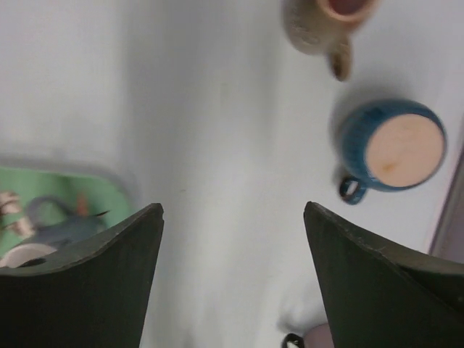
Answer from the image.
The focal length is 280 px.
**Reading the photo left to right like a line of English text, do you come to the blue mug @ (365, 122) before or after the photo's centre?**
after

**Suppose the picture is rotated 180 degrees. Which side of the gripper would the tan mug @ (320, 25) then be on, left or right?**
left

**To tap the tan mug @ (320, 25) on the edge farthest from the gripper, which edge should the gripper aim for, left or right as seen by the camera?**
right

